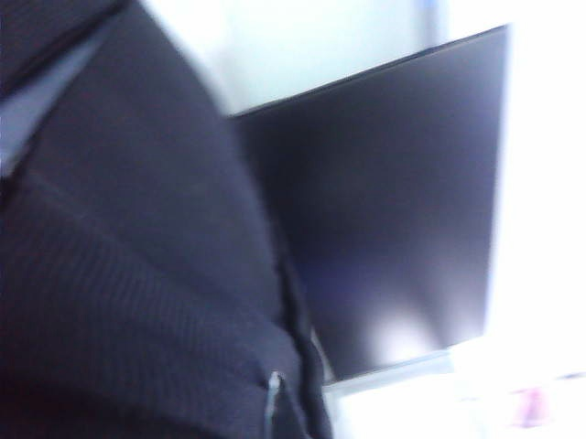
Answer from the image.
Which lies at a shorter distance from the camera: pixel (x=355, y=193) or pixel (x=526, y=420)? Use a full sentence.
Answer: The nearer to the camera, of pixel (x=355, y=193) and pixel (x=526, y=420), is pixel (x=355, y=193).
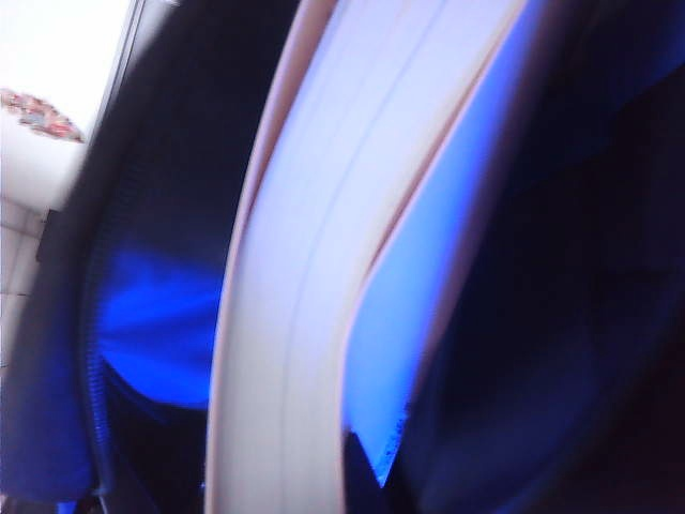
Which lies at a shorter distance from the camera: pixel (x=111, y=487) or pixel (x=191, y=413)? Use a full sentence.
Answer: The nearer to the camera, of pixel (x=111, y=487) and pixel (x=191, y=413), is pixel (x=111, y=487).
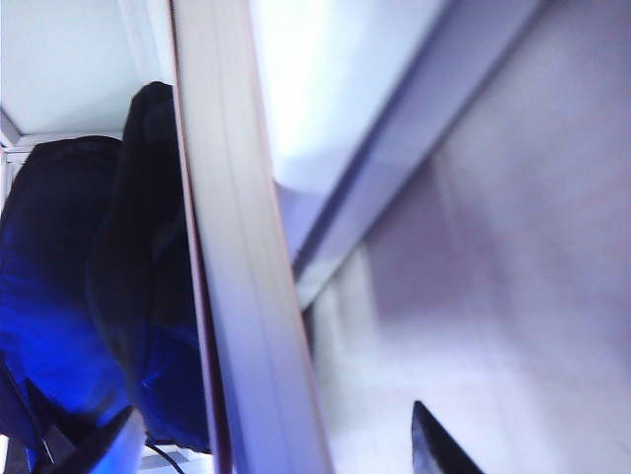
Which lies at a shorter distance from the camera: pixel (x=427, y=441) or pixel (x=441, y=392)? Use a full sentence.
Answer: The nearer to the camera, of pixel (x=427, y=441) and pixel (x=441, y=392), is pixel (x=427, y=441).
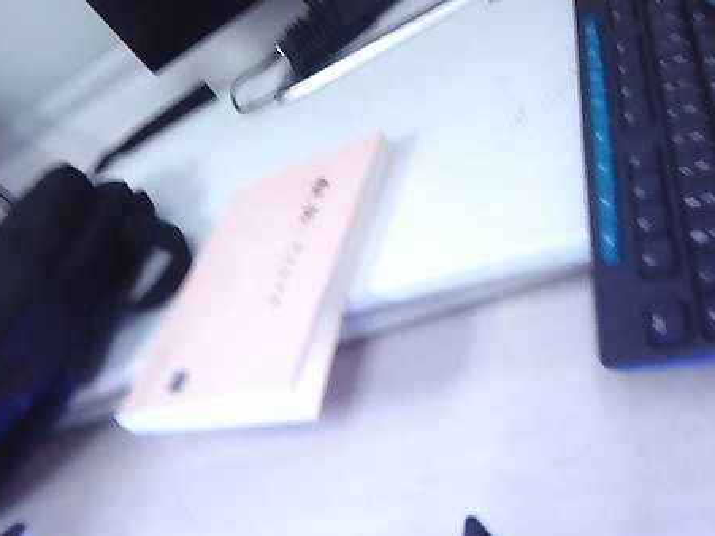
Which lies at a shorter distance from the camera: pixel (x=294, y=187) or pixel (x=641, y=105)? Use a full sentence.
Answer: The nearer to the camera, of pixel (x=294, y=187) and pixel (x=641, y=105), is pixel (x=641, y=105).
